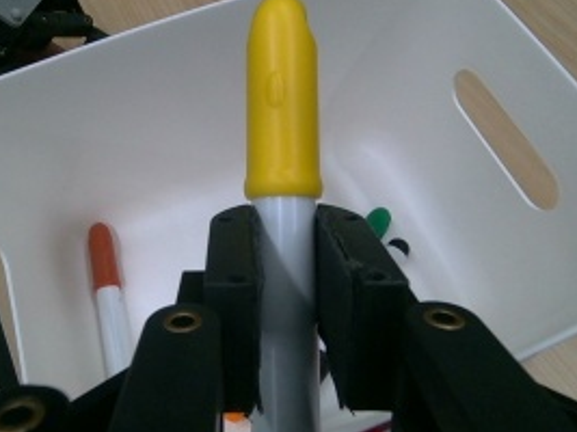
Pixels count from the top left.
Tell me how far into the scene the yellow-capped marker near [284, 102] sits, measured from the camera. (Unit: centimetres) 9.9
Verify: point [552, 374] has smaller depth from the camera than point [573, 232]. no
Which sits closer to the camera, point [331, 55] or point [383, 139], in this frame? point [331, 55]
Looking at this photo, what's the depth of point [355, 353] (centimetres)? 7.6
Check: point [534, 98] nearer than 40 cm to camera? yes
